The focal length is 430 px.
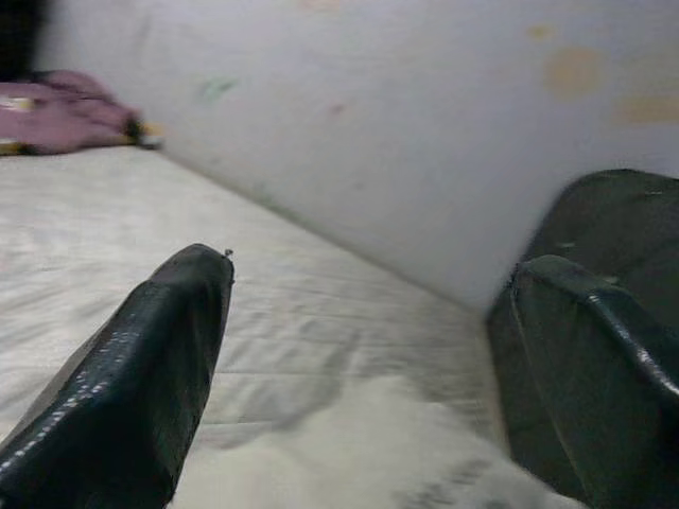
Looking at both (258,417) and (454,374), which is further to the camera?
(454,374)

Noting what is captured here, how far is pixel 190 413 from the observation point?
0.08m

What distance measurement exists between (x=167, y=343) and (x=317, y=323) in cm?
85.7

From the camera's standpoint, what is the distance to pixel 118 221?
0.95 metres

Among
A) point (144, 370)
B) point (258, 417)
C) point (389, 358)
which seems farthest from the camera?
point (389, 358)

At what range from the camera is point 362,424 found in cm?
50.0

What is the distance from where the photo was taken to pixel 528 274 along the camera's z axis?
0.10 m

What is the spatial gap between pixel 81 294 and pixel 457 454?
0.61 meters

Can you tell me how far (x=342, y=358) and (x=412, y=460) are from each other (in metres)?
0.39

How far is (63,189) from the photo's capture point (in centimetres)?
98.2

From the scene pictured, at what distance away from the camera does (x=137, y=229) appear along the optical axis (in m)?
0.95

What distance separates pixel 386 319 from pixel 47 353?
69.6 cm

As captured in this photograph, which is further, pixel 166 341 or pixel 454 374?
pixel 454 374

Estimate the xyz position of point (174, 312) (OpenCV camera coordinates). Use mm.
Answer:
(-26, 10, 68)

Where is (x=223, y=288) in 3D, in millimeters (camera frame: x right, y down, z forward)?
(-25, 8, 92)

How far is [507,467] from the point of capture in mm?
479

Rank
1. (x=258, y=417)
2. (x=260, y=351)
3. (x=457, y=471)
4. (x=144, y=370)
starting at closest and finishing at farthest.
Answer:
(x=144, y=370), (x=457, y=471), (x=258, y=417), (x=260, y=351)

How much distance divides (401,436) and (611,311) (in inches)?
18.70

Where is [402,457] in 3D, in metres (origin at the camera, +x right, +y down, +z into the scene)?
(0.066, 0.217, 0.450)

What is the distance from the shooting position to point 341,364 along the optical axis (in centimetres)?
81.8

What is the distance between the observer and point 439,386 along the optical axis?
34.67 inches

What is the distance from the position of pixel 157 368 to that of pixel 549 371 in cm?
7.3
